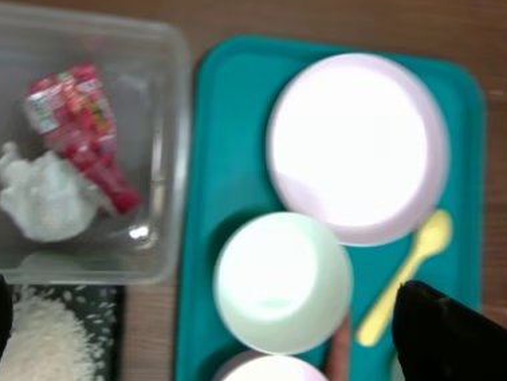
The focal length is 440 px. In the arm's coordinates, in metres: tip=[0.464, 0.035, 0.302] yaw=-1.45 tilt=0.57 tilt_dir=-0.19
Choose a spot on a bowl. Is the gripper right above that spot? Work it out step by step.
Bowl: at (285, 282)
Going straight down, the gripper lands at: (138, 206)
Offset right in the picture ~ 0.136 m
Offset up in the picture ~ -0.070 m
Picture right, in the arm's axes = (cos(yaw), sin(yaw)) = (cos(-1.45), sin(-1.45)) = (0.121, -0.993)
Picture up, in the arm's axes = (-sin(yaw), cos(yaw)) = (0.993, 0.121)
Move = offset right * picture right + offset up * picture up = 0.136 * (0.121, -0.993) + (-0.070) * (0.993, 0.121) = (-0.053, -0.144) m
New position = tip + move = (0.464, 0.035) + (-0.053, -0.144) = (0.411, -0.109) m
Distance to move = sqrt((-0.053)**2 + (-0.144)**2) = 0.153 m
Lined up (within 0.02 m)? 0.153 >= 0.02, so no
